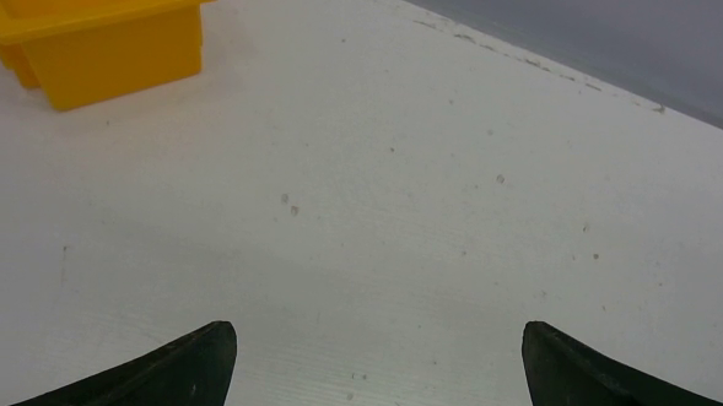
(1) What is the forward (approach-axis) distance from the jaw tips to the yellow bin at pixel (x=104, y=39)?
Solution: 22.3 cm
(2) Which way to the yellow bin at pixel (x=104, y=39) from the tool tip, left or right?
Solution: Left
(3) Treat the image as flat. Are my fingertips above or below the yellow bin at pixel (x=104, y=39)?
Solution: Below
